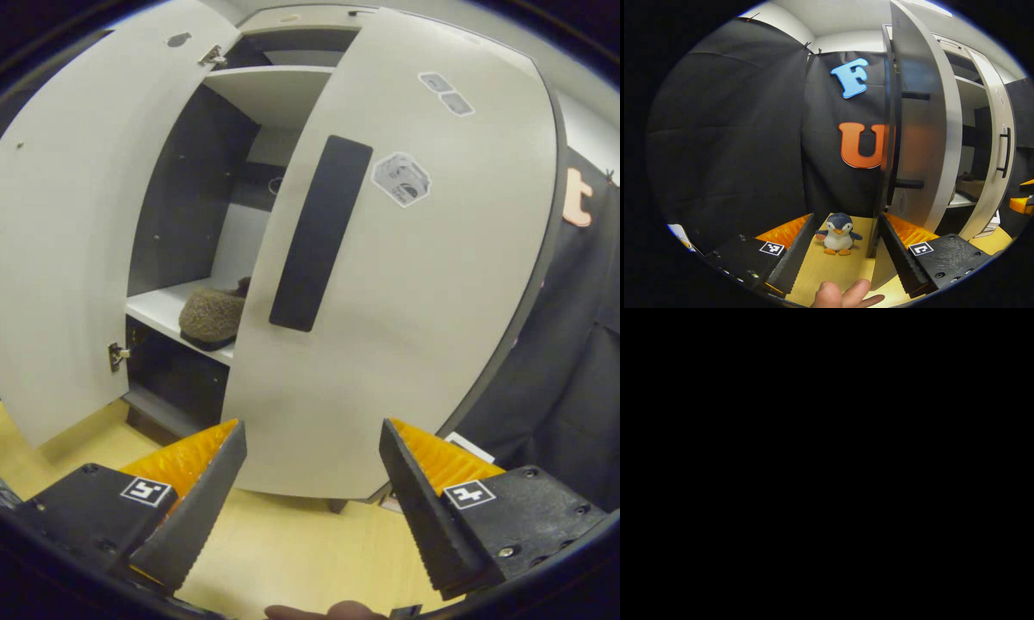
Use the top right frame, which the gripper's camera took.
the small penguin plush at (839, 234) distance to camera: 377 mm.
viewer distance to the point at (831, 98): 779 mm.
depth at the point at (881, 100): 716 mm.
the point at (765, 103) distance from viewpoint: 603 mm.
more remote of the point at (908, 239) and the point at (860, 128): The point at (860, 128).
